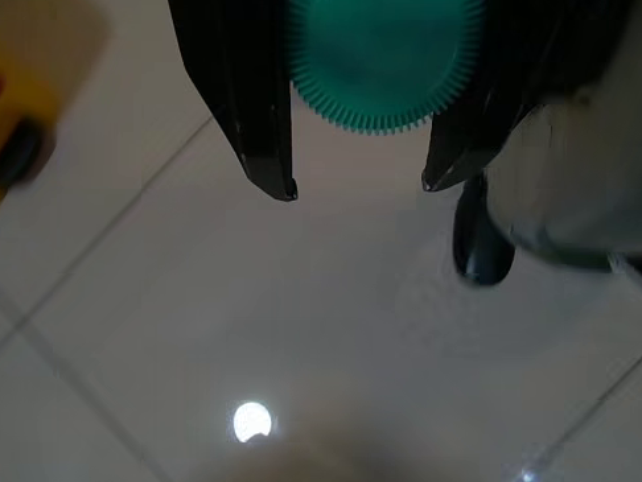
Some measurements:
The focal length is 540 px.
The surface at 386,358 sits 57.3 centimeters from the camera.
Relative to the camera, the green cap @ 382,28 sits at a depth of 7.2 centimeters.
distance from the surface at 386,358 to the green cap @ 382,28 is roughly 52.7 centimeters
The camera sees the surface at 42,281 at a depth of 63.3 centimeters.
